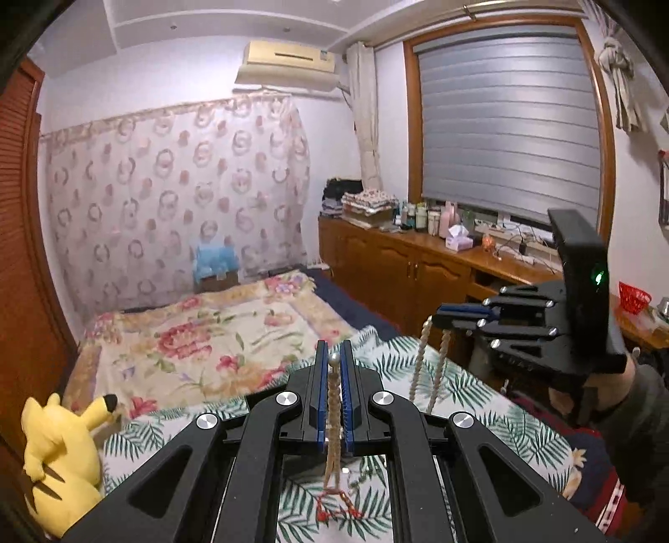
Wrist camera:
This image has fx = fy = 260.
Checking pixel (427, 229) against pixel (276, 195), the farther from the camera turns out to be pixel (276, 195).
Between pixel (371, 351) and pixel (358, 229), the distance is 150 cm.
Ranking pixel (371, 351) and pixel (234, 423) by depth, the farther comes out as pixel (371, 351).
